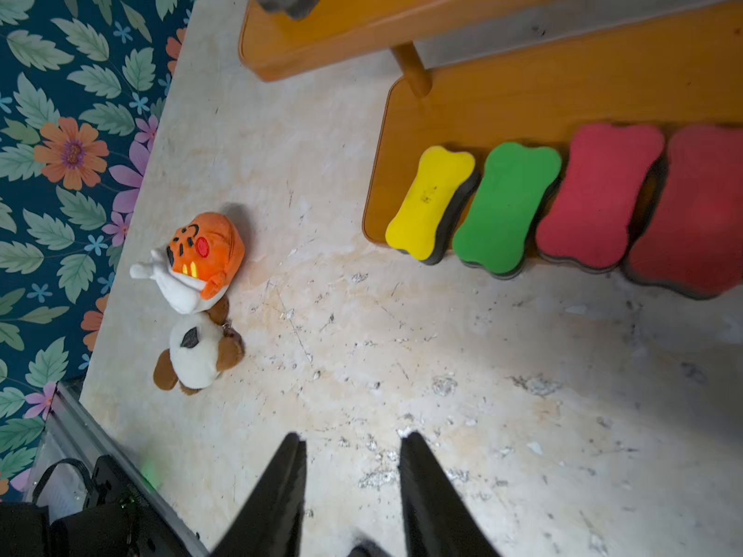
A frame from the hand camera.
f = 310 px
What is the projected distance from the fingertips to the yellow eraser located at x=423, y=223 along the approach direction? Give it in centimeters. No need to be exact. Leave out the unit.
13
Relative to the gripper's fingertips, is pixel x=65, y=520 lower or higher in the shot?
lower
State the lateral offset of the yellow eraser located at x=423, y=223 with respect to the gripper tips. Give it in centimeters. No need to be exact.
5 right
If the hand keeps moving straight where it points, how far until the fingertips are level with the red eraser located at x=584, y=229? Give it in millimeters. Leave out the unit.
87
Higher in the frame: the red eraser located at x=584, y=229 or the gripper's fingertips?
the red eraser located at x=584, y=229
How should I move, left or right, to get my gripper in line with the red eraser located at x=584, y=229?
right
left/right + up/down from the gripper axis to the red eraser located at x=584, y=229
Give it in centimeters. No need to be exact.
12 right; 4 up
